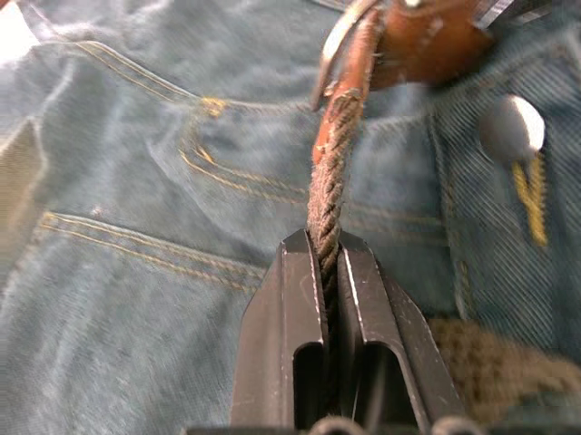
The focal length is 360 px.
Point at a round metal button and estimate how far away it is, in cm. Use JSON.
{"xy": [511, 127], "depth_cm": 9.6}
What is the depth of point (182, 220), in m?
0.15
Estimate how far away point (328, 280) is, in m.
0.08
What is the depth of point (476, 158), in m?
0.10
